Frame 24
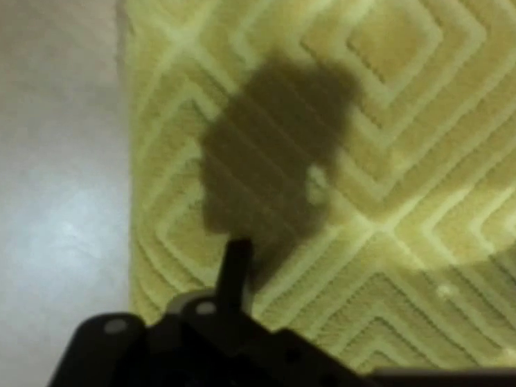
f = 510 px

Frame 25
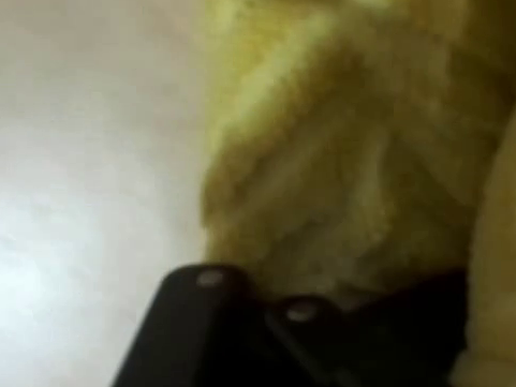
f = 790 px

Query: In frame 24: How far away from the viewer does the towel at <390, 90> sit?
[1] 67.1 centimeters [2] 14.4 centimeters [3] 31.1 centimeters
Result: [2]
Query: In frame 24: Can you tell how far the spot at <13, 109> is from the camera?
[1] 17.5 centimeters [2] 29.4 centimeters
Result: [1]
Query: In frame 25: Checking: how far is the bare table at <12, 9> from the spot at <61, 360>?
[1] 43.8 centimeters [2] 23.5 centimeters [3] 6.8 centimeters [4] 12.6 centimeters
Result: [3]
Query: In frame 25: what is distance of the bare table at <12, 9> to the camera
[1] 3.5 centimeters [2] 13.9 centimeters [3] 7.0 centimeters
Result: [2]
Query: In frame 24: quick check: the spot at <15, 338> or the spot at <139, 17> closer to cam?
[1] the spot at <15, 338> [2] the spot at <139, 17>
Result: [2]
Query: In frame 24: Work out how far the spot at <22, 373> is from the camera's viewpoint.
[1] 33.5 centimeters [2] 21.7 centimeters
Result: [2]
